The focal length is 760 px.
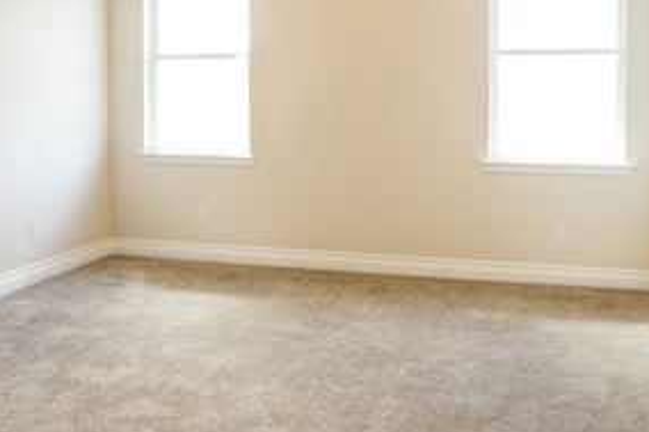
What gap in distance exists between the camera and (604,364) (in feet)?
11.6

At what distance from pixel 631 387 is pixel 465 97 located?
2262 millimetres

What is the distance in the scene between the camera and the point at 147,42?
18.4 ft

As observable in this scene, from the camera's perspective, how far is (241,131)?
18.1 feet

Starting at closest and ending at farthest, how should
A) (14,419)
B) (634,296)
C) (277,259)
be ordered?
(14,419)
(634,296)
(277,259)

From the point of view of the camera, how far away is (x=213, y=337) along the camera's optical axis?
3979 mm

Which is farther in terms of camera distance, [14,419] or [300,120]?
[300,120]

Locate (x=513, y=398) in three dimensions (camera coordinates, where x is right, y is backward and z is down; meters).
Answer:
(0.78, -3.18, 0.74)

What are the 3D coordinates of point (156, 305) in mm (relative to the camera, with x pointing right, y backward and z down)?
(-981, -4543, 511)

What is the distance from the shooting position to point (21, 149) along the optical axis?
4872mm

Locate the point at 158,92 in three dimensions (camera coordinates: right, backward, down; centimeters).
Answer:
(-124, -569, -94)

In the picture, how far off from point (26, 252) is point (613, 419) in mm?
3692

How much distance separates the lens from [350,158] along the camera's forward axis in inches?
205

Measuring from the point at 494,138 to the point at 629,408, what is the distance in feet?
7.52

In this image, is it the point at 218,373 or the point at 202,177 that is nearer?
the point at 218,373

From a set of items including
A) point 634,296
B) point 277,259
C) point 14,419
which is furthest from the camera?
point 277,259

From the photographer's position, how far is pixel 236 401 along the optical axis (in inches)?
125

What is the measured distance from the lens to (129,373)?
3492 millimetres

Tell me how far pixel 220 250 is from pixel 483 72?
7.44 feet

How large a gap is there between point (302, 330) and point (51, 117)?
7.82 feet

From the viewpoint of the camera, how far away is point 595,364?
3.55 m

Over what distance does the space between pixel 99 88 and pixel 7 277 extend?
157 cm

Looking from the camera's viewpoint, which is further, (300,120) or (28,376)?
(300,120)
